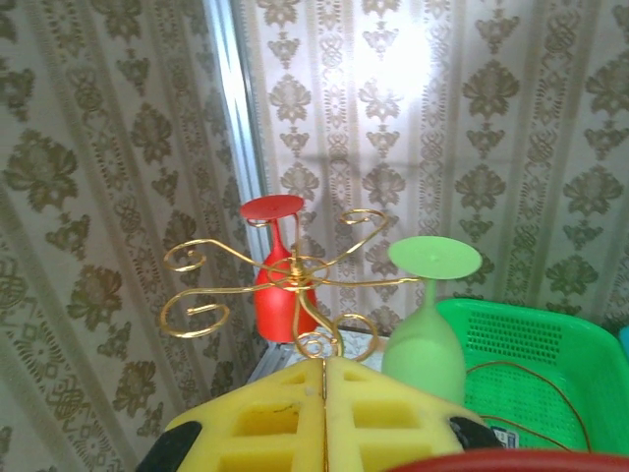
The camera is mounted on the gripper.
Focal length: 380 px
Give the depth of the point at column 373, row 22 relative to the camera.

Around 50.2 centimetres.

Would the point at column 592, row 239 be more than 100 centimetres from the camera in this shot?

No.

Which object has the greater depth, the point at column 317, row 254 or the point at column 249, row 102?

The point at column 317, row 254.

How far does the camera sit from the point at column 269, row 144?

Around 63.3 centimetres.

